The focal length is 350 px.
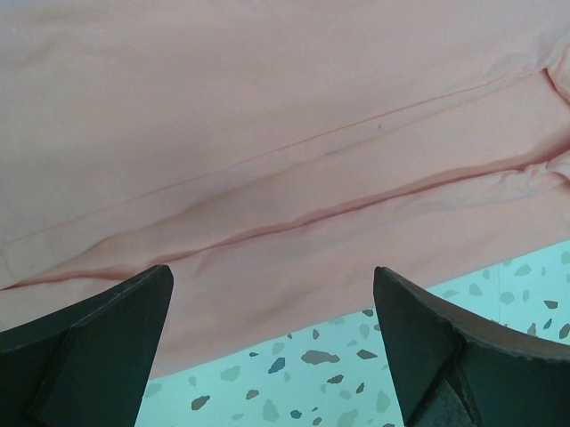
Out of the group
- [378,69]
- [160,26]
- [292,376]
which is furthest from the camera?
[292,376]

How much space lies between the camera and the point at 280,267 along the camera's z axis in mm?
243

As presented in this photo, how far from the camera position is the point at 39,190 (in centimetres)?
19.8

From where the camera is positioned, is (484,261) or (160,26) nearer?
(160,26)

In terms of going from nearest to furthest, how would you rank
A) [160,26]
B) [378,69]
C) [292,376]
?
[160,26]
[378,69]
[292,376]

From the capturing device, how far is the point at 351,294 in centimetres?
26.1

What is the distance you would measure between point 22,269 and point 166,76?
0.473 ft

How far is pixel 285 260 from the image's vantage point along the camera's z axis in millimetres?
243

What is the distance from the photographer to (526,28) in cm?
24.5

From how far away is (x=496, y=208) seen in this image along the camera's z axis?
266 millimetres

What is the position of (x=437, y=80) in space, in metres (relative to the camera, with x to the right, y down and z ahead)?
(0.102, -0.094, 0.238)

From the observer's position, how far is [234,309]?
24.2 centimetres

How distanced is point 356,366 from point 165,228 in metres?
0.18

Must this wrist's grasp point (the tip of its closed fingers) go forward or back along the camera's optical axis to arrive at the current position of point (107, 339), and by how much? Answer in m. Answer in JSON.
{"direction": "back", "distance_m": 0.053}

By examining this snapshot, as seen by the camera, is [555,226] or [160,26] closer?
[160,26]

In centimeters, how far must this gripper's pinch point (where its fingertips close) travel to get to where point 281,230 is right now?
9.0

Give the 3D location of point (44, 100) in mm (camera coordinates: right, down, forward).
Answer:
(-135, -64, 189)

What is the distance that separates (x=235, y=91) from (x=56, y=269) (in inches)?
6.08

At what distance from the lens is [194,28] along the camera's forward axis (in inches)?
7.80

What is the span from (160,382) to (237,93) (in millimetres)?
203

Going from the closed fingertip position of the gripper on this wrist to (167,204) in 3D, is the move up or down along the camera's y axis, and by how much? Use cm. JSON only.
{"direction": "up", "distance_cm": 3.2}

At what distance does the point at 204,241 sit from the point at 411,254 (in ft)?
0.50

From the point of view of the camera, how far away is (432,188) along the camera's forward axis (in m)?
0.25

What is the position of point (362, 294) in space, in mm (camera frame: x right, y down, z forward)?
(55, 59, 263)

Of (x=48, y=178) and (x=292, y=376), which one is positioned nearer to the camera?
(x=48, y=178)

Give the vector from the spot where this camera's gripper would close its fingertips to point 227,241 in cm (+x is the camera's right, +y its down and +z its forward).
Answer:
(-3.4, -0.8, 8.2)

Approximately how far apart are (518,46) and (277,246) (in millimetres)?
225
